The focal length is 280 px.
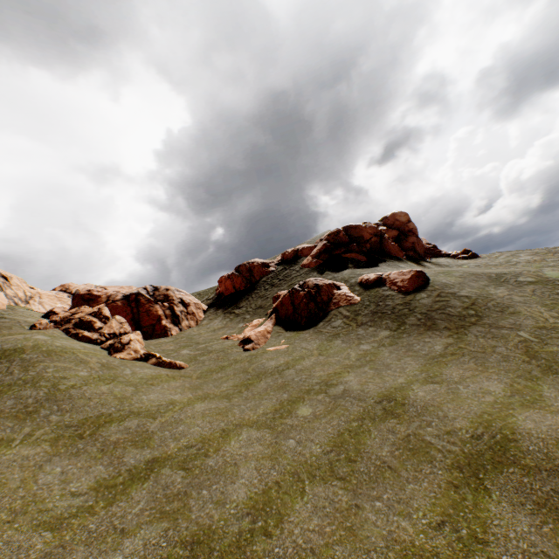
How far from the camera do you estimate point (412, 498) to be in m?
6.73

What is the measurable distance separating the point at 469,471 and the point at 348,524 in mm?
3421

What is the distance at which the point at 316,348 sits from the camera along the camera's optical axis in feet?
56.3

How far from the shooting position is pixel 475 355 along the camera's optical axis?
1279cm

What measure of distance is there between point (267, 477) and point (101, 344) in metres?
15.9

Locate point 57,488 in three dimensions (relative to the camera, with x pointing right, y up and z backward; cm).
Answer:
(-603, -568, -759)

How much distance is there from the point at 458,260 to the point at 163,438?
38823 millimetres

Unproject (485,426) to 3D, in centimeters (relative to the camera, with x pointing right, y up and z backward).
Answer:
(596, -427, -810)

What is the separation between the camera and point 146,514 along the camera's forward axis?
6910 millimetres

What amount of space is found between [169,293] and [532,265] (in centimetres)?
3734

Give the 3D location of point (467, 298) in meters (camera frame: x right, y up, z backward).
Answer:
(11.76, -1.17, -17.47)

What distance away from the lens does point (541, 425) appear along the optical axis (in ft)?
25.6

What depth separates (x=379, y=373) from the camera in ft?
42.1

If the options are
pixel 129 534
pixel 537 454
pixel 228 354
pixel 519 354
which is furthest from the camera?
pixel 228 354

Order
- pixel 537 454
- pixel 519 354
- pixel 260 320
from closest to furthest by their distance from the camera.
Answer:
pixel 537 454, pixel 519 354, pixel 260 320

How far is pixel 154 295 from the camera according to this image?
29.0 m

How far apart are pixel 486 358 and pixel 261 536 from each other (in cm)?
1164

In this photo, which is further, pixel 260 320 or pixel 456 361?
pixel 260 320

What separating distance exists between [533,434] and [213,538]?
8.45 metres

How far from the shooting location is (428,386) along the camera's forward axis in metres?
11.1

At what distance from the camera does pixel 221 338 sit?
75.4 ft

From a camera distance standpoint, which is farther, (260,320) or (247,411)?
(260,320)

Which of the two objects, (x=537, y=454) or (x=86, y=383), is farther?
(x=86, y=383)
